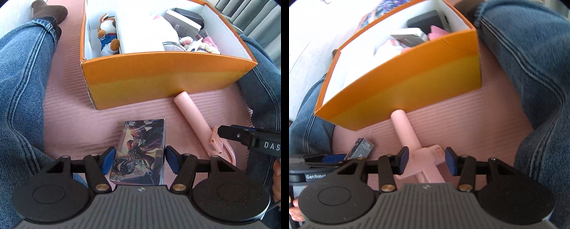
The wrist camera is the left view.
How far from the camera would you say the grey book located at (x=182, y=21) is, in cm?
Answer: It's about 21.8 centimetres away.
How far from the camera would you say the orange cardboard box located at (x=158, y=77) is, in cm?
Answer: It's about 15.4 centimetres away.
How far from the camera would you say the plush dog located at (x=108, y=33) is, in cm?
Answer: It's about 19.7 centimetres away.
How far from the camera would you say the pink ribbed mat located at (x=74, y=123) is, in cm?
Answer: It's about 19.0 centimetres away.
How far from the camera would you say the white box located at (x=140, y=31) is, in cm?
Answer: It's about 16.3 centimetres away.
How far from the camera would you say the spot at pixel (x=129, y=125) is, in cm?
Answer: It's about 17.1 centimetres away.
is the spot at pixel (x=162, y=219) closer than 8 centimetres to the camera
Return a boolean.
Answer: true
